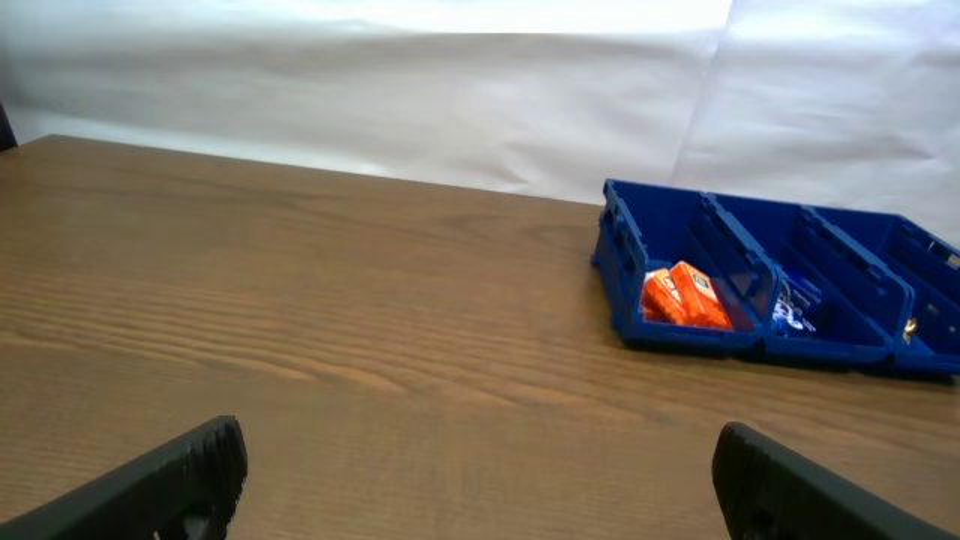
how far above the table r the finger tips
I'd estimate 16.3 cm.
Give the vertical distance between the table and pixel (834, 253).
Its height is 6.8 cm.
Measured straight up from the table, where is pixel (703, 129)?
It's 11.1 cm up.
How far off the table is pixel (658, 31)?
It's 20.3 cm up.
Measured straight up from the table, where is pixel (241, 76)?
Its height is 10.2 cm.
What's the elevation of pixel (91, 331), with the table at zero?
It's 0.0 cm up.
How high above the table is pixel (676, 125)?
It's 11.2 cm up.
